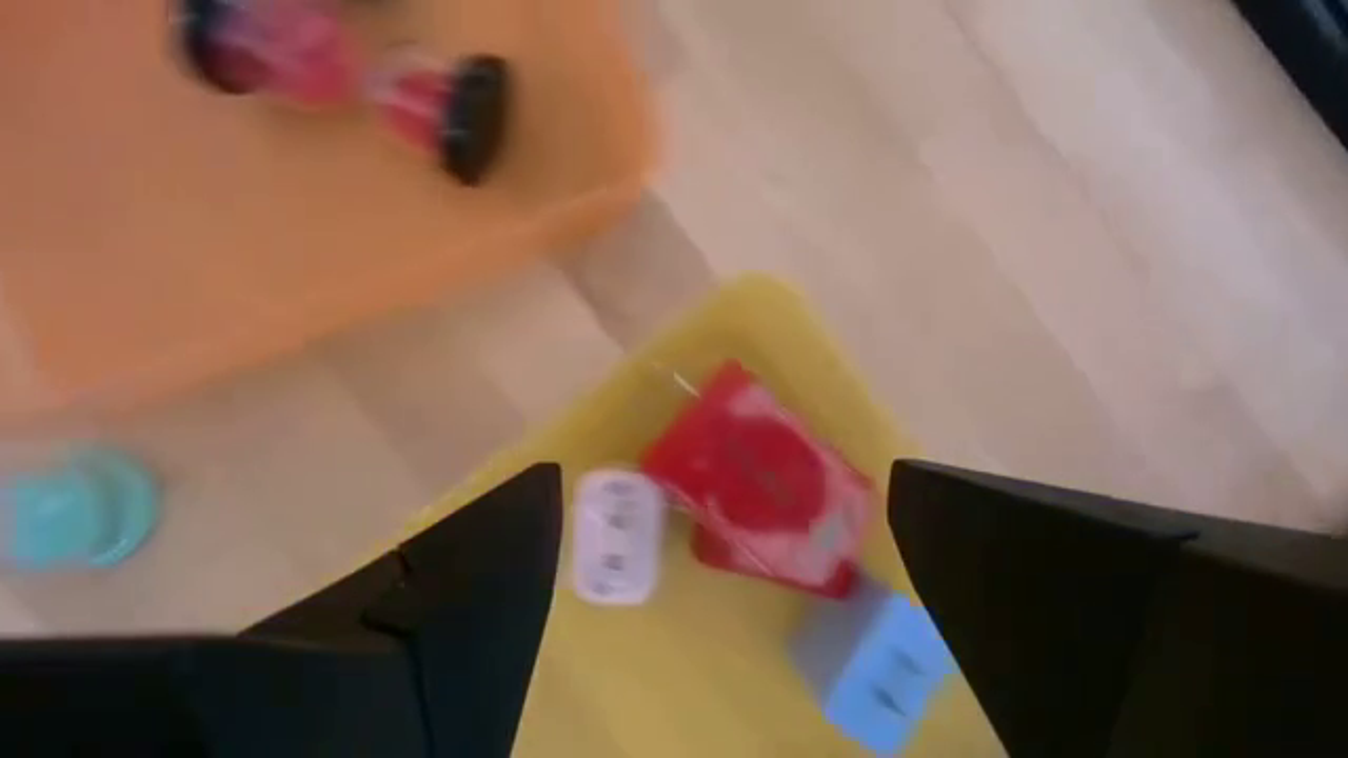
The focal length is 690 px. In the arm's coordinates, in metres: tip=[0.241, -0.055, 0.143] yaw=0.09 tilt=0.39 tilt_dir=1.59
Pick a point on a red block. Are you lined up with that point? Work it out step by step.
Red block: pixel (752, 485)
Where the gripper would land: (694, 447)
Error right in the picture ≈ 0.018 m
Error up in the picture ≈ -0.012 m
Picture right, in the arm's axes = (cos(yaw), sin(yaw)) = (cos(0.09), sin(0.09)) = (0.996, 0.090)
Picture up, in the arm's axes = (-sin(yaw), cos(yaw)) = (-0.090, 0.996)
Move = error right * picture right + error up * picture up = 0.018 * (0.996, 0.090) + (-0.012) * (-0.090, 0.996) = (0.019, -0.010) m
Goal = tip + move = (0.241, -0.055) + (0.019, -0.010) = (0.260, -0.065) m
Distance to move = sqrt(0.019^2 + (-0.010)^2) = 0.021 m
Lined up (within 0.02 m)? 0.021 >= 0.02, so no
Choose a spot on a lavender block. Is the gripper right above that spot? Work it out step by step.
Lavender block: pixel (885, 664)
Where the gripper would land: (694, 447)
Error right in the picture ≈ 0.058 m
Error up in the picture ≈ -0.067 m
Picture right, in the arm's axes = (cos(yaw), sin(yaw)) = (cos(0.09), sin(0.09)) = (0.996, 0.090)
Picture up, in the arm's axes = (-sin(yaw), cos(yaw)) = (-0.090, 0.996)
Move = error right * picture right + error up * picture up = 0.058 * (0.996, 0.090) + (-0.067) * (-0.090, 0.996) = (0.064, -0.062) m
Goal = tip + move = (0.241, -0.055) + (0.064, -0.062) = (0.305, -0.117) m
Distance to move = sqrt(0.064^2 + (-0.062)^2) = 0.089 m
Lined up (within 0.02 m)? 0.089 >= 0.02, so no
